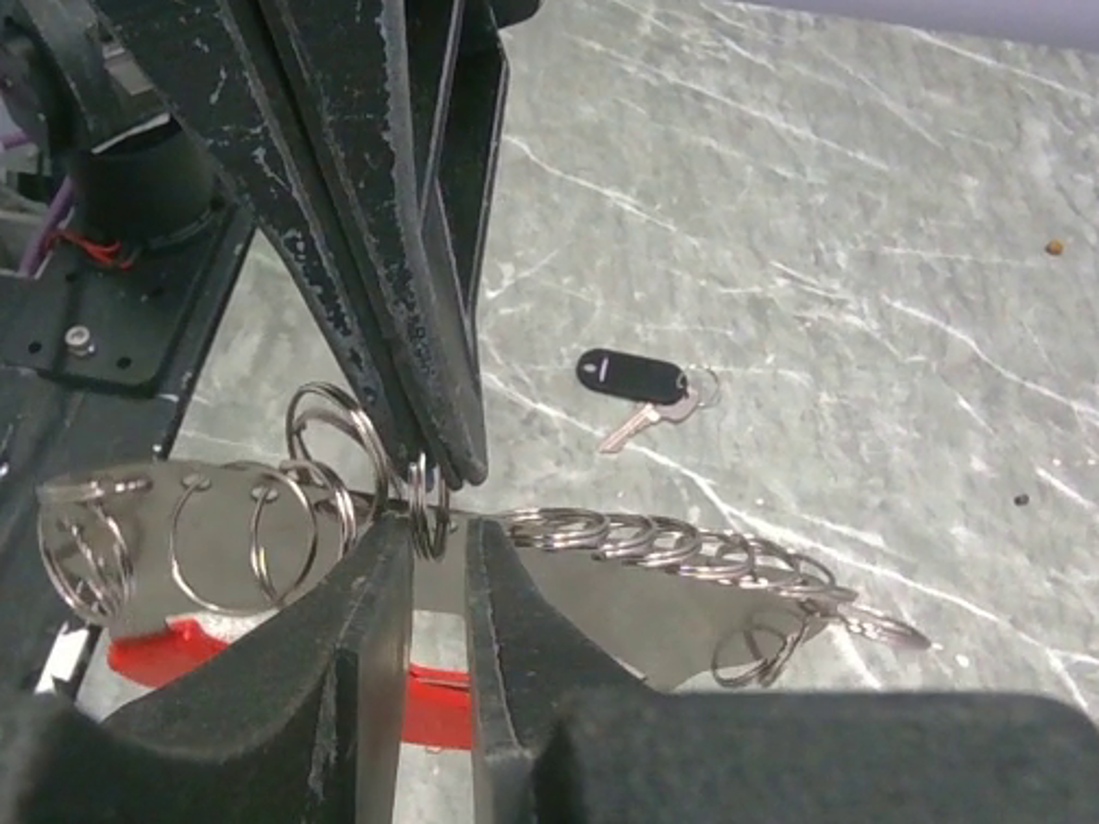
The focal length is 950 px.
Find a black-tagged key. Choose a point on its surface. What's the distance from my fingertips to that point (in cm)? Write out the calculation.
Where the fingertips would meet: pixel (434, 542), depth ~ 14.9 cm
Black-tagged key: pixel (635, 378), depth ~ 42.1 cm
Ahead = object depth - fingertip depth = 42.1 - 14.9 = 27.2 cm
Right of the fingertips ~ 7.9 cm
Down from the fingertips ~ -3.8 cm
Total distance = sqrt(ahead**2 + right**2 + down**2) = sqrt(27.2**2 + 7.9**2 + (-3.8)**2) = 28.6 cm
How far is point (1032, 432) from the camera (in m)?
0.417
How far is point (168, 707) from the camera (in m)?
0.076
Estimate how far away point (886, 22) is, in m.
0.576
